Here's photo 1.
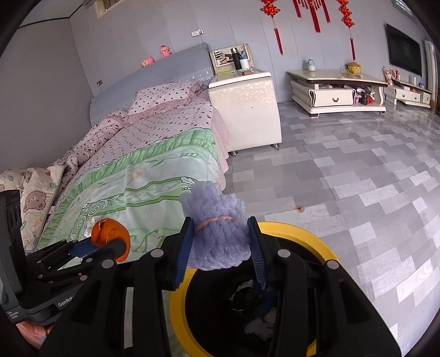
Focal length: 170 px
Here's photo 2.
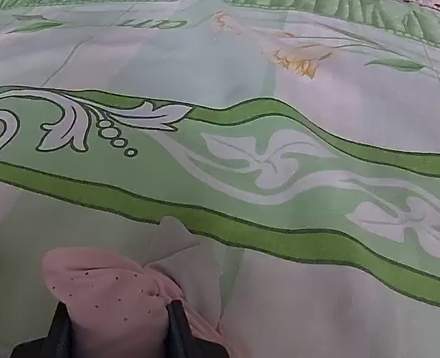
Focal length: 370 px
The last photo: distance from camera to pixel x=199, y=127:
22.0 centimeters.
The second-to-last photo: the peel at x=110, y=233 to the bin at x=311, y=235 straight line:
28.9 centimeters.
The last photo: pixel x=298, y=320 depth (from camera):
13.7 centimeters.
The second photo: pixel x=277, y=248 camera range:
16.1 centimeters.
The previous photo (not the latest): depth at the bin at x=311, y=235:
24.2 centimeters.
